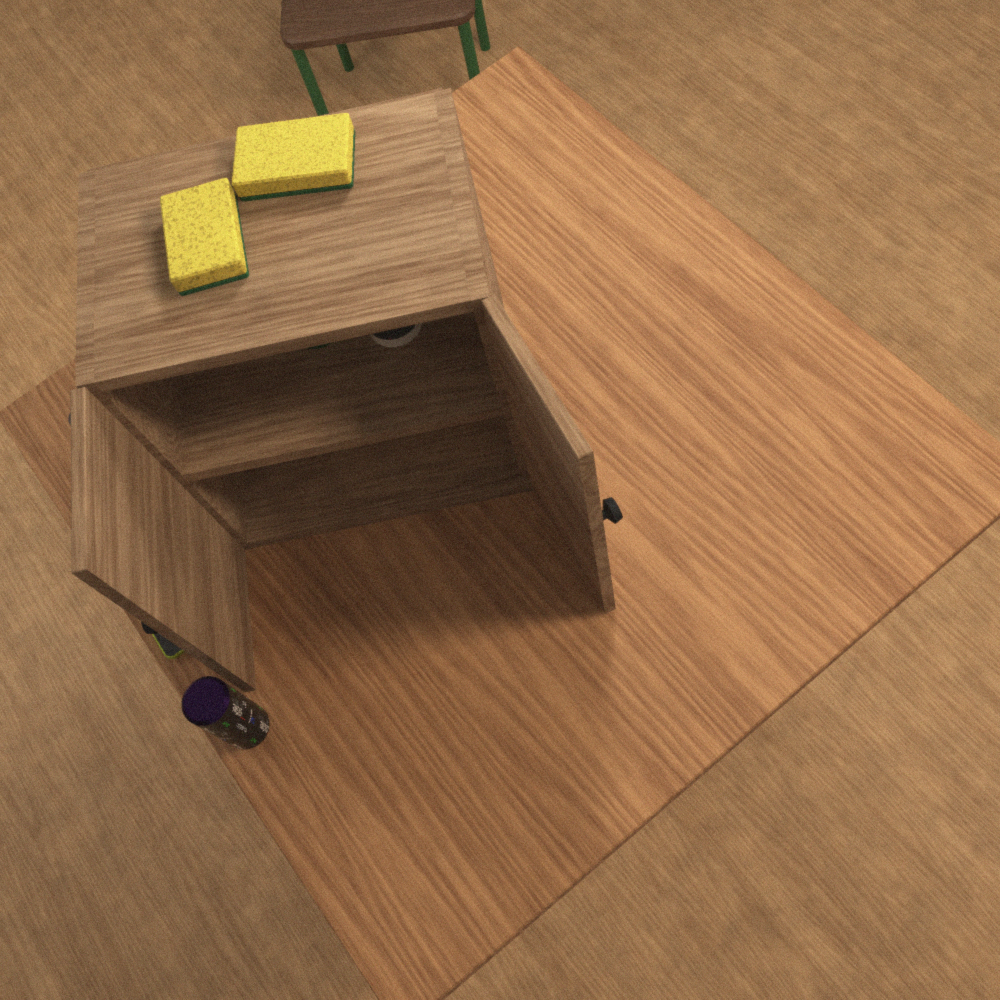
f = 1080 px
In three-dimensional space, how far apart are the surface at column 859, row 8 and the sponge near column 294, row 157? (in metres) Roughly is fine.

Approx. 2.3 metres.

In three-dimensional space, how far apart are the can near column 225, row 712 and the surface at column 341, row 414? (in metres) Roughly is fine.

Approx. 0.3 metres.

In three-dimensional space, how far apart are the surface at column 542, row 30 and the surface at column 607, row 705? (in metres) Roughly is fine.

Approx. 2.3 metres.

In three-dimensional space, how far apart are the surface at column 204, row 465 and the surface at column 122, row 879? (in metres) Roughly is fine.

Approx. 1.3 metres.

Looking at this photo, what's the depth of the sponge near column 294, row 157? (in metres) Roughly is fine.

Approx. 1.0 metres.

